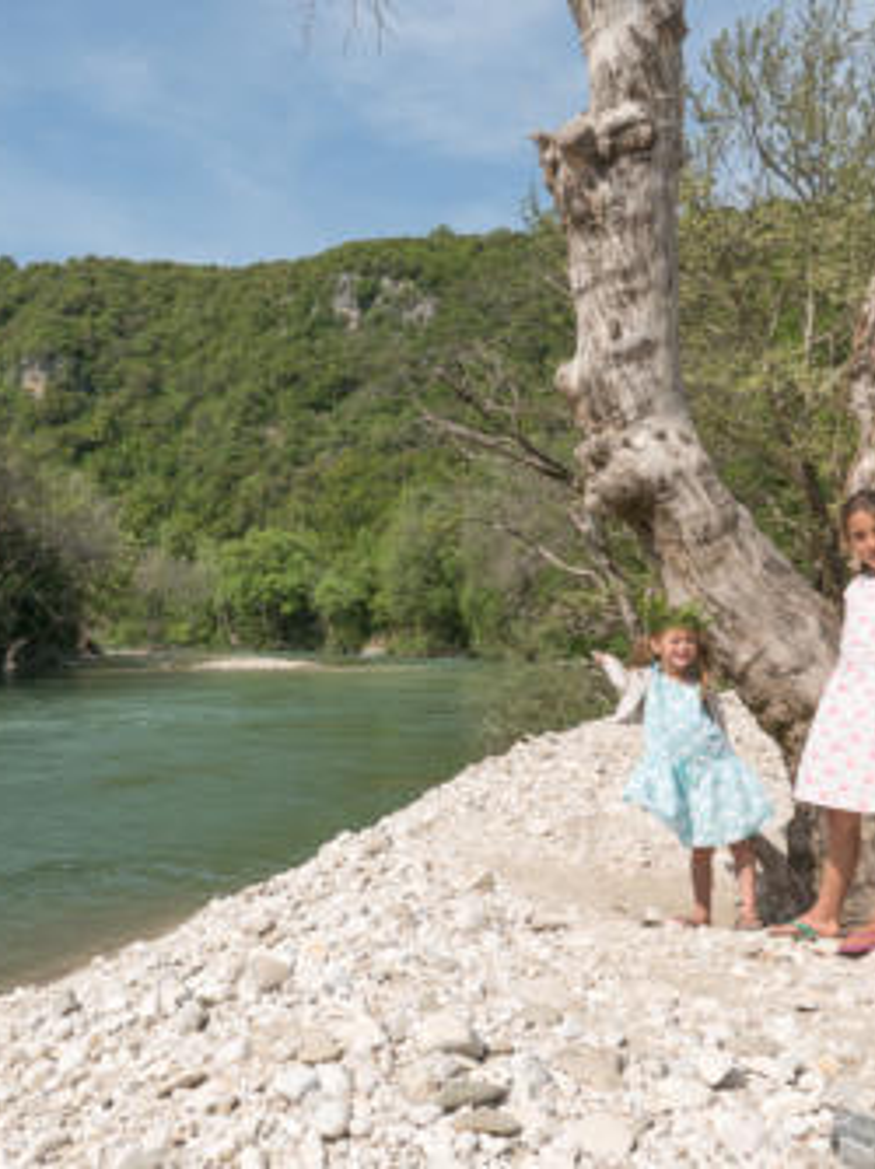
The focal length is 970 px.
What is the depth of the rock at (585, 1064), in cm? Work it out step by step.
Edge pixels: (555, 1061), (623, 1073)
Real span ≈ 20.8 cm
Span in pixels = sqrt((623 - 555)^2 + (1073 - 1061)^2) = 69 px
Depth = focal length * real span / span in pixels = 970 * 20.8 / 69 = 292.4 cm
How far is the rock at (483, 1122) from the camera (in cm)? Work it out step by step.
Edge pixels: (453, 1119), (521, 1126)
Real span ≈ 18.9 cm
Span in pixels = sqrt((521 - 453)^2 + (1126 - 1119)^2) = 68 px
Depth = focal length * real span / span in pixels = 970 * 18.9 / 68 = 269.6 cm
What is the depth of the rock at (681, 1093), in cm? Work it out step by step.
Edge pixels: (656, 1088), (710, 1097)
Real span ≈ 15.5 cm
Span in pixels = sqrt((710 - 656)^2 + (1097 - 1088)^2) = 55 px
Depth = focal length * real span / span in pixels = 970 * 15.5 / 55 = 273.4 cm
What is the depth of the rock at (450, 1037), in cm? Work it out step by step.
Edge pixels: (413, 1034), (487, 1048)
Real span ≈ 24.4 cm
Span in pixels = sqrt((487 - 413)^2 + (1048 - 1034)^2) = 75 px
Depth = focal length * real span / span in pixels = 970 * 24.4 / 75 = 315.6 cm
